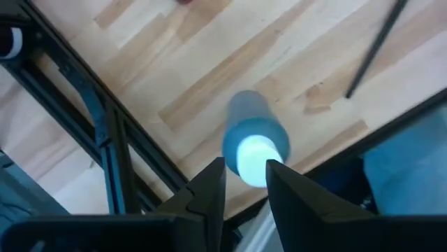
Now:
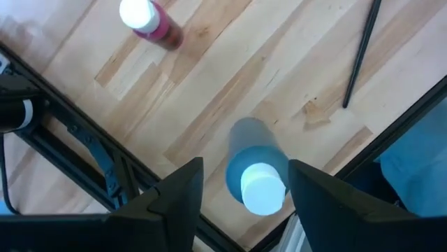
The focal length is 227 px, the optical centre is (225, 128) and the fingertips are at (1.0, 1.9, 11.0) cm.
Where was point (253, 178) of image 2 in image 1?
[251, 149]
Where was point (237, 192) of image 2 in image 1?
[232, 161]
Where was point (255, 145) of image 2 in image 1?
[256, 118]
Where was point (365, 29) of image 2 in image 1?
[388, 20]
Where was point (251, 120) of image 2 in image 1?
[253, 94]
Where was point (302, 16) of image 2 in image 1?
out of view
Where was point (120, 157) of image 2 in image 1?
[113, 109]
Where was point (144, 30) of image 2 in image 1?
out of view
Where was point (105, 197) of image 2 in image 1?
[93, 147]
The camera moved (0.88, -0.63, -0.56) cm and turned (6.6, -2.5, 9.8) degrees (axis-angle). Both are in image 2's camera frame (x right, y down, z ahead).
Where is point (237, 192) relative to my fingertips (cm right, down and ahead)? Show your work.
Match in image 1: (232, 161)
Lens distortion: small
Corrected for the turn = (232, 161) rotated by (-6.6, 2.5, -9.8) degrees = (250, 186)
Parallax in x = 250 − 237 = 13 px
Pixels from centre = 250 − 225 = 25 px
Depth = (focal length × move right − pixels from centre × move ahead) / parallax = (227 × 0.88 − 25 × (-0.56)) / 13 = (199.76 − (-14)) / 13 = 213.76 / 13 = 16.4 cm
Right of the camera = (x − centre x) × depth / focal length = (237 − 225) × 16.4 / 227 = 0.9 cm
Down from the camera = (y − centre y) × depth / focal length = (192 − 128) × 16.4 / 227 = 4.6 cm
Offset = (right, down, depth) − fingertips = (0.9, 4.6, 16.4) − (1.0, 1.9, 11.0) = (-0.1, 2.7, 5.4) cm
Is that point where the fingertips would close? no
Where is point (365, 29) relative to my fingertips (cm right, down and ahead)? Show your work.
Match in image 1: (388, 20)
Lens distortion: small
Corrected for the turn = (388, 20) rotated by (-6.6, 2.5, -9.8) degrees = (376, 22)
Parallax in x = 376 − 365 = 11 px
Pixels from centre = 376 − 225 = 151 px
Depth = (focal length × move right − pixels from centre × move ahead) / parallax = (227 × 0.88 − 151 × (-0.56)) / 11 = (199.76 − (-84.56)) / 11 = 284.32 / 11 = 25.8 cm
Right of the camera ≈ 16.1 cm
Down from the camera ≈ -11.4 cm
Offset = (right, down, depth) − fingertips = (16.1, -11.4, 25.8) − (1.0, 1.9, 11.0) = (15.1, -13.3, 14.8) cm
Is that point where the fingertips would close? no
